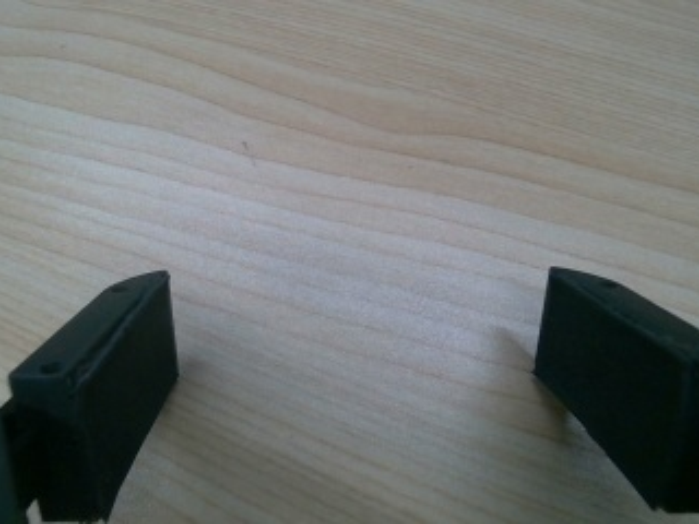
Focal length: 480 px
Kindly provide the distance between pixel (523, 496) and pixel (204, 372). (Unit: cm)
approximately 8.7 centimeters
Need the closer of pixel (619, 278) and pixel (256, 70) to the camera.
pixel (619, 278)
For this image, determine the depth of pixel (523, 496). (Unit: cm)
approximately 11.8 centimeters
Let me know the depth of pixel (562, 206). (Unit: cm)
approximately 15.2 centimeters
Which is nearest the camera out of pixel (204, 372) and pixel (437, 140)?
pixel (204, 372)
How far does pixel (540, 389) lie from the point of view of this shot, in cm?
approximately 13.0 centimeters
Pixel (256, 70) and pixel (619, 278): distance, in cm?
approximately 13.8 centimeters
